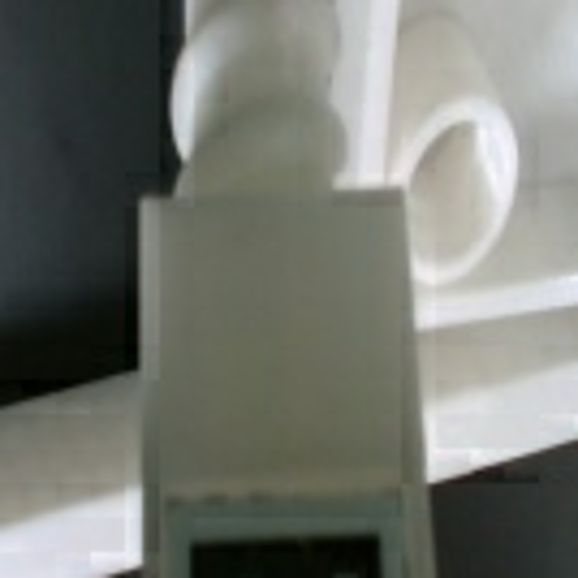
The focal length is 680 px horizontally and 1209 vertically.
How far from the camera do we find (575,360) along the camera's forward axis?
0.703ft

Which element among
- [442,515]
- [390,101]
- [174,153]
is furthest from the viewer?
[442,515]

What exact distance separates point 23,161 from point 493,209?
129mm

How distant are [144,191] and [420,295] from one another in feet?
0.267

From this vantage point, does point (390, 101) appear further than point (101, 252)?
No

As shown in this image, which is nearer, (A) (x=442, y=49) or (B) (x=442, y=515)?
(A) (x=442, y=49)

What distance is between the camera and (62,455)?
0.208 m

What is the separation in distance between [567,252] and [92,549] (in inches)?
5.88

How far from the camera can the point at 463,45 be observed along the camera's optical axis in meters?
0.185

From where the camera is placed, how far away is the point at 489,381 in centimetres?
21.2

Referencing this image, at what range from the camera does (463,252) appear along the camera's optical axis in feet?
0.622

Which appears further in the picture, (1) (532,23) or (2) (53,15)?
(1) (532,23)

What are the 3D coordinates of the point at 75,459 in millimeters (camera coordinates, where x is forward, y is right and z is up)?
(207, -67, -30)

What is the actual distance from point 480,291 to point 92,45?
0.371 feet

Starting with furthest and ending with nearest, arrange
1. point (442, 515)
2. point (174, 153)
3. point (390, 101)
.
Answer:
1. point (442, 515)
2. point (174, 153)
3. point (390, 101)

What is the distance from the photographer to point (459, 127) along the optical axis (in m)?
0.199

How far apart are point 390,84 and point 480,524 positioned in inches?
5.97

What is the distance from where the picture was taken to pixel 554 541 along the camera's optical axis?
0.959ft

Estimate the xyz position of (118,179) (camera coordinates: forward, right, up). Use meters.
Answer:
(0.196, -0.050, 0.018)

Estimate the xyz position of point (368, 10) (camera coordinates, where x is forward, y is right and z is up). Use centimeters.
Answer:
(16.0, 1.8, 3.6)

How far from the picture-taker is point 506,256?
0.202 meters

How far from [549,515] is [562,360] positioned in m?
0.085

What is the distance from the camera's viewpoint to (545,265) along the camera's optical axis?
0.660 ft
